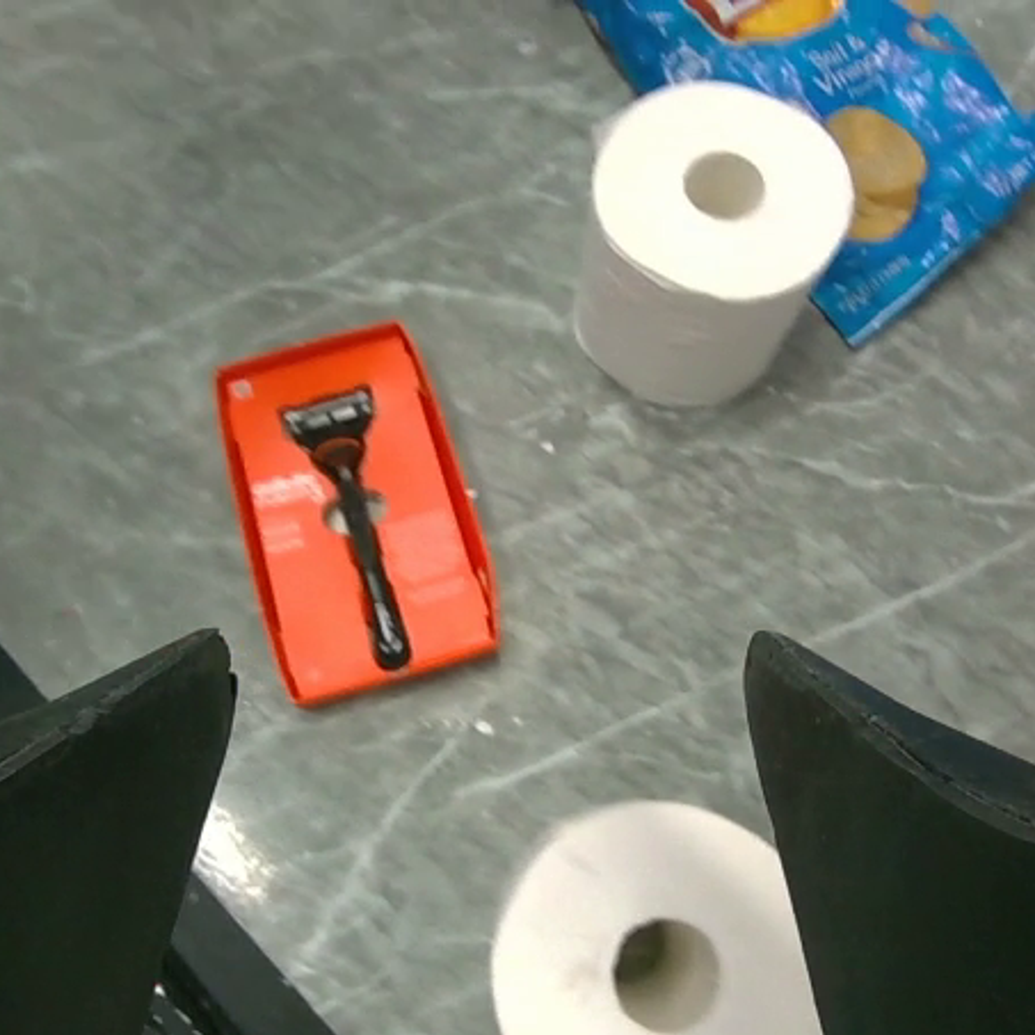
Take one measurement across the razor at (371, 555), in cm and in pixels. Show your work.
Physical span ≈ 13.9 cm
Opposite edges: (324, 397), (405, 667)
Span in the image = √((405 - 324)² + (667 - 397)²) = 282 px
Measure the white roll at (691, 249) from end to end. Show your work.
Physical span ≈ 14.3 cm
Opposite edges: (624, 385), (768, 97)
Span in the image = √((768 - 624)² + (385 - 97)²) = 322 px
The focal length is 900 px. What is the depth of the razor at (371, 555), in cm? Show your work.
Depth = focal length · physical span / span in the image = 900 · 13.9 / 282 = 44.4 cm
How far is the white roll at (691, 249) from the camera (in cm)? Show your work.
Depth = focal length · physical span / span in the image = 900 · 14.3 / 322 = 40.0 cm
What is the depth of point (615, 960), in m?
0.293
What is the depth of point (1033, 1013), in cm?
6.6
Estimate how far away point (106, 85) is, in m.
0.516
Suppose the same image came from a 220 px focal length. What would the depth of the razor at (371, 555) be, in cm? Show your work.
Depth = focal length · physical span / span in the image = 220 · 13.9 / 282 = 10.8 cm
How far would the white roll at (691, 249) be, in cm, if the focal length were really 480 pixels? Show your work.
Depth = focal length · physical span / span in the image = 480 · 14.3 / 322 = 21.3 cm
